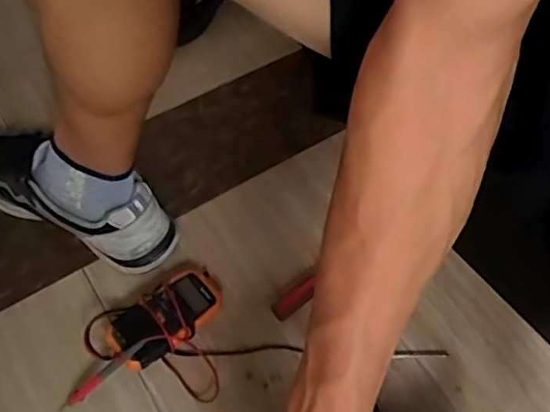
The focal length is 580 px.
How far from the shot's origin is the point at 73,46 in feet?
1.355

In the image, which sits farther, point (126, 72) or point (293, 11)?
point (126, 72)

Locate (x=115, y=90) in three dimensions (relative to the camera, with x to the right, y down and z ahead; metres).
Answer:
(-0.121, -0.088, 0.453)

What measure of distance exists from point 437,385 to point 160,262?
32.6 cm

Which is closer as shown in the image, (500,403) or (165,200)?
(500,403)

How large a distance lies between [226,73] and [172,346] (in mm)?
400

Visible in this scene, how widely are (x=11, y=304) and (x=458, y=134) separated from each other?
0.527 meters

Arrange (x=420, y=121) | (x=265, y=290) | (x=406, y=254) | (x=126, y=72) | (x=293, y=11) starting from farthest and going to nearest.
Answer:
1. (x=265, y=290)
2. (x=126, y=72)
3. (x=293, y=11)
4. (x=406, y=254)
5. (x=420, y=121)

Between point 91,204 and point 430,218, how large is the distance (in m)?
0.386

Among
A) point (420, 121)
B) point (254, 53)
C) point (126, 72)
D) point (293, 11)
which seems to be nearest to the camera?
point (420, 121)

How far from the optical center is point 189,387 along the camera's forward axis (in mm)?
594

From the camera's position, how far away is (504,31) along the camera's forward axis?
27.2 cm

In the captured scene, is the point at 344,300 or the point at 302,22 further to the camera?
the point at 302,22

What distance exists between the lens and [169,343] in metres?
0.595

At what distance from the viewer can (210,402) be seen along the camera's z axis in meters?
0.586

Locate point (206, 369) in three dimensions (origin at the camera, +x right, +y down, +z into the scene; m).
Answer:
(-0.069, 0.166, 0.597)

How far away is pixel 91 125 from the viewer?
0.483 meters

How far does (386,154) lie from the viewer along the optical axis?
0.298 meters

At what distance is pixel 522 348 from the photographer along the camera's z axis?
63.0cm

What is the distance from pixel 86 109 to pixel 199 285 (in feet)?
0.793

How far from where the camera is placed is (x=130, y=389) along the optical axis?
601 millimetres

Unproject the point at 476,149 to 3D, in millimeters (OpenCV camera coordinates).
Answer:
(107, -30, 305)

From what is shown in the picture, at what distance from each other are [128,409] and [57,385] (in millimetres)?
79
